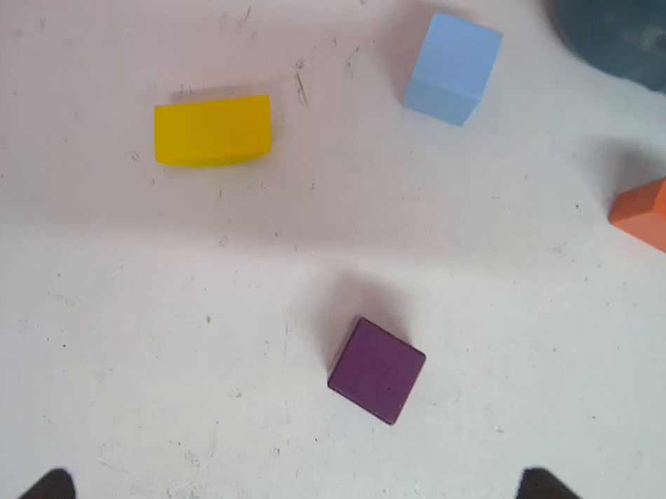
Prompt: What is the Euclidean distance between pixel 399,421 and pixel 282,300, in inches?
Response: Around 3 in

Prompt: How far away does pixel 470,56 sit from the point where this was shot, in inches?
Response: Around 8 in

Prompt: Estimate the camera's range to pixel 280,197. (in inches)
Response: Around 9 in

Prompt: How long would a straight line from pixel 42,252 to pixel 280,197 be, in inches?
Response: Around 5 in

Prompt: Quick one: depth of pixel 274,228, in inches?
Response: Around 9 in

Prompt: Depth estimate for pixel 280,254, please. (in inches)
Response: Around 8 in

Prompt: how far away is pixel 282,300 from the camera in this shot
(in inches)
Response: Around 8 in

